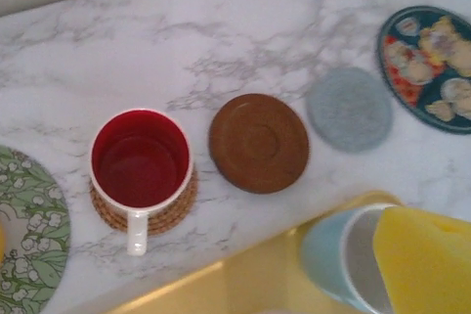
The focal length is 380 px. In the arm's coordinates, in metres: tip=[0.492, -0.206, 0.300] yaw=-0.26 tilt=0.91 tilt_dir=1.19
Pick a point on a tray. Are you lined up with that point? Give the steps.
Tray: pixel (202, 308)
Going straight down, the gripper lands at: (141, 251)
Offset right in the picture ≈ 0.060 m
Offset up in the picture ≈ -0.047 m
Picture right, in the arm's axes = (cos(yaw), sin(yaw)) = (cos(-0.26), sin(-0.26)) = (0.966, -0.257)
Picture up, in the arm's axes = (-sin(yaw), cos(yaw)) = (0.257, 0.966)
Move = offset right * picture right + offset up * picture up = 0.060 * (0.966, -0.257) + (-0.047) * (0.257, 0.966) = (0.046, -0.061) m
Target = tip + move = (0.492, -0.206) + (0.046, -0.061) = (0.538, -0.267) m
Length of the move = sqrt(0.046^2 + (-0.061)^2) = 0.076 m
Lined up (within 0.02 m)? 0.076 >= 0.02, so no
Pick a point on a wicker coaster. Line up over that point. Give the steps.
Wicker coaster: pixel (165, 220)
Going straight down, the gripper lands at: (141, 251)
Offset right in the picture ≈ 0.024 m
Offset up in the picture ≈ 0.030 m
Picture right, in the arm's axes = (cos(yaw), sin(yaw)) = (cos(-0.26), sin(-0.26)) = (0.966, -0.257)
Picture up, in the arm's axes = (-sin(yaw), cos(yaw)) = (0.257, 0.966)
Move = offset right * picture right + offset up * picture up = 0.024 * (0.966, -0.257) + 0.030 * (0.257, 0.966) = (0.031, 0.023) m
Target = tip + move = (0.492, -0.206) + (0.031, 0.023) = (0.523, -0.183) m
Length of the move = sqrt(0.031^2 + 0.023^2) = 0.039 m
Lined up before moving (within 0.02 m)? 0.039 >= 0.02, so no
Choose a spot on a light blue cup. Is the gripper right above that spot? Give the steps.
Light blue cup: pixel (336, 255)
Going straight down, the gripper lands at: (141, 251)
Offset right in the picture ≈ 0.145 m
Offset up in the picture ≈ -0.003 m
Picture right, in the arm's axes = (cos(yaw), sin(yaw)) = (cos(-0.26), sin(-0.26)) = (0.966, -0.257)
Picture up, in the arm's axes = (-sin(yaw), cos(yaw)) = (0.257, 0.966)
Move = offset right * picture right + offset up * picture up = 0.145 * (0.966, -0.257) + (-0.003) * (0.257, 0.966) = (0.139, -0.040) m
Target = tip + move = (0.492, -0.206) + (0.139, -0.040) = (0.631, -0.246) m
Length of the move = sqrt(0.139^2 + (-0.040)^2) = 0.145 m
Lined up (within 0.02 m)? 0.145 >= 0.02, so no
